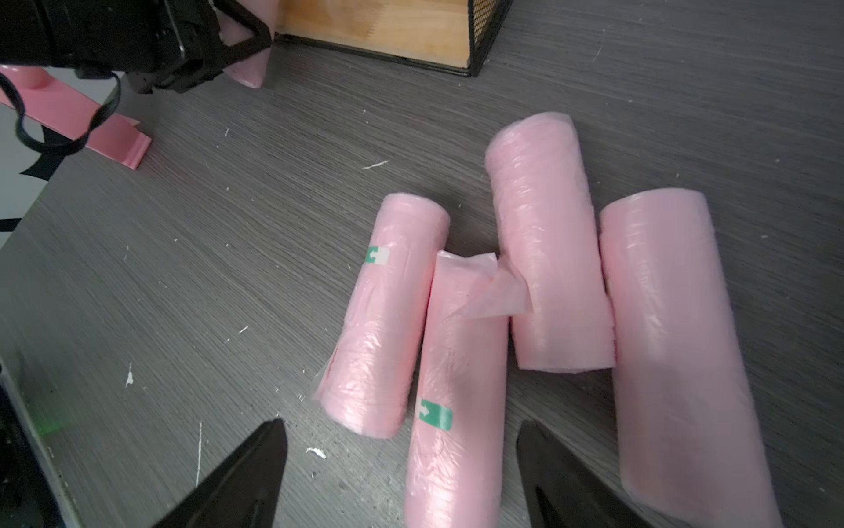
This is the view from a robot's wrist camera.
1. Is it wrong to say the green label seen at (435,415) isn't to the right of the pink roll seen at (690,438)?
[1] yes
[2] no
[2]
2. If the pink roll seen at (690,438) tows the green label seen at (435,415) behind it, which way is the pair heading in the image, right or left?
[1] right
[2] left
[1]
